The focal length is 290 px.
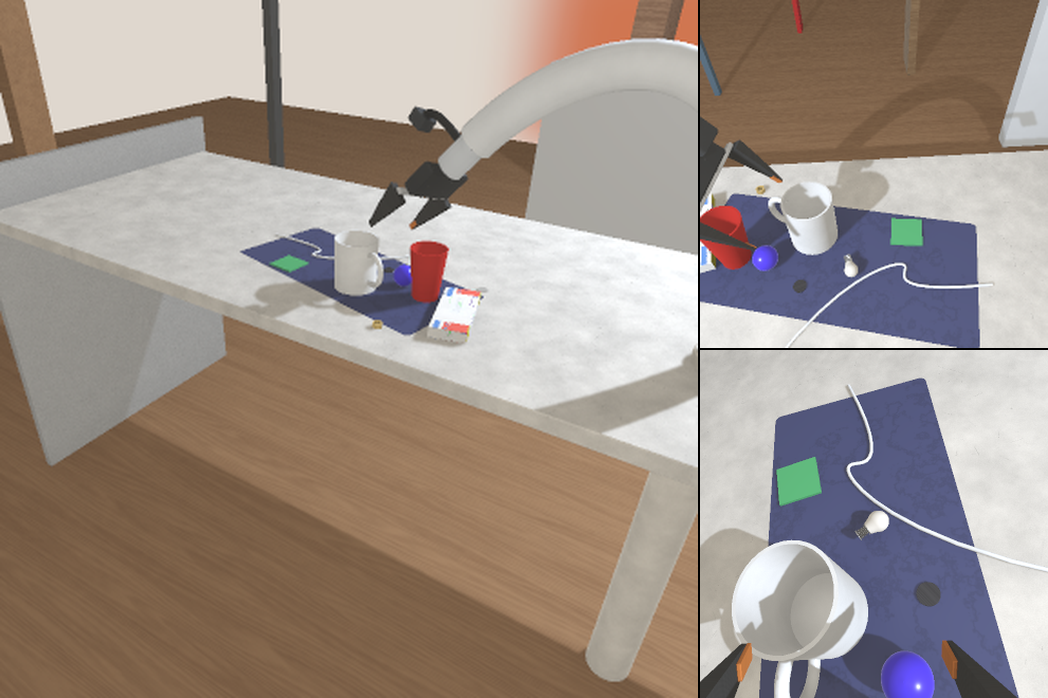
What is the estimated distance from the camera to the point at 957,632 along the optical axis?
0.258 meters

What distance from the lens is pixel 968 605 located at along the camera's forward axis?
26.5 centimetres

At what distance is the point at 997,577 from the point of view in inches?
10.60

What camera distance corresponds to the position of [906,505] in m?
0.311

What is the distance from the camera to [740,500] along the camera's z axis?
35.7 cm

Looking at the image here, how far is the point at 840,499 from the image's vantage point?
32.9 cm

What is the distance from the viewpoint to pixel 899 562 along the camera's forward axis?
0.289 meters

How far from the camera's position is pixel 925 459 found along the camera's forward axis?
328mm

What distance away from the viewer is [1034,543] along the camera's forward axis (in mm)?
274
